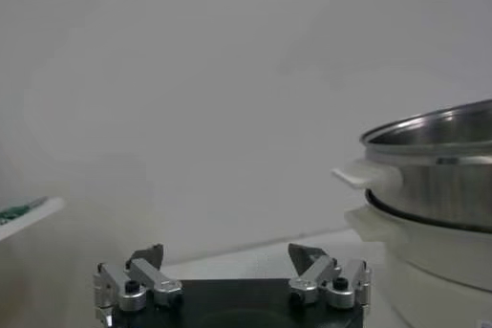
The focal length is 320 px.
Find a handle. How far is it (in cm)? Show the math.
Position in the image: (365, 174)
Opposite edges: (332, 174), (400, 174)
Span in pixels = 400 - 332 = 68 px
Actual span ≈ 7.3 cm
Depth = focal length · actual span / span in pixels = 320 · 7.3 / 68 = 34.4 cm
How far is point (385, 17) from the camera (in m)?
0.581
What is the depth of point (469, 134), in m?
0.430
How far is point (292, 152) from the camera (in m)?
0.641
